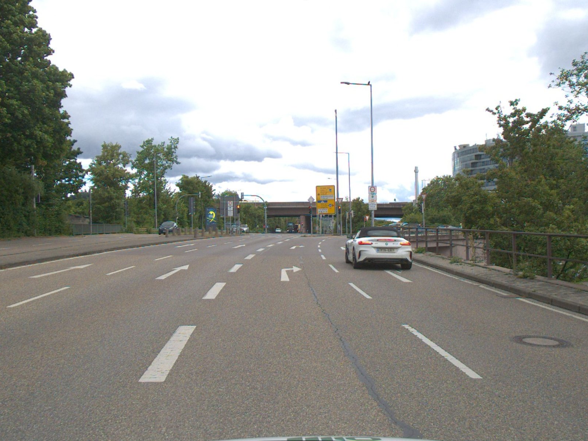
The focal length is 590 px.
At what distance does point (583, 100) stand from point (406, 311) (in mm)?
6344

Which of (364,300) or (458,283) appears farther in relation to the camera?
(458,283)

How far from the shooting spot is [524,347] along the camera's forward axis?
7240mm

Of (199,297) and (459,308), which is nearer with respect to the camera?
(459,308)

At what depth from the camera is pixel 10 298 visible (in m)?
11.3

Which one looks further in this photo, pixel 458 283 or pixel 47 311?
pixel 458 283

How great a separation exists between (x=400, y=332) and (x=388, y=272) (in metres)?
9.65

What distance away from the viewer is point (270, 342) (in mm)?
7509

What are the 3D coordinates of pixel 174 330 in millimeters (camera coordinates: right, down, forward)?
(-1656, 1455, 8237)

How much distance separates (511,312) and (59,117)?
31.6m

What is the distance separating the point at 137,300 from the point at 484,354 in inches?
267

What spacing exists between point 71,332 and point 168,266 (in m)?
11.2

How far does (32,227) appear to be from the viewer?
44.4 metres

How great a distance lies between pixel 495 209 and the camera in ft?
69.7

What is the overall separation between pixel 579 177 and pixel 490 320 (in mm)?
7431

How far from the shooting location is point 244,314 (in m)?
9.61

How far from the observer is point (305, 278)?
15.9m

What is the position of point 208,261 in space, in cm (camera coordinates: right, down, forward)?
(-314, 142, 2193)

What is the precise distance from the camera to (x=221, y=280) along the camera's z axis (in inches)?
593

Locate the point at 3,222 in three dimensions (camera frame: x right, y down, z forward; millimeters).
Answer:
(-19719, 124, 40577)

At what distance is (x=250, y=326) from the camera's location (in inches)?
337

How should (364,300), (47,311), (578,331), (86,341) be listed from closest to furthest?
(86,341) → (578,331) → (47,311) → (364,300)

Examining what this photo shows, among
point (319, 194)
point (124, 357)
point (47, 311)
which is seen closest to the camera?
point (124, 357)
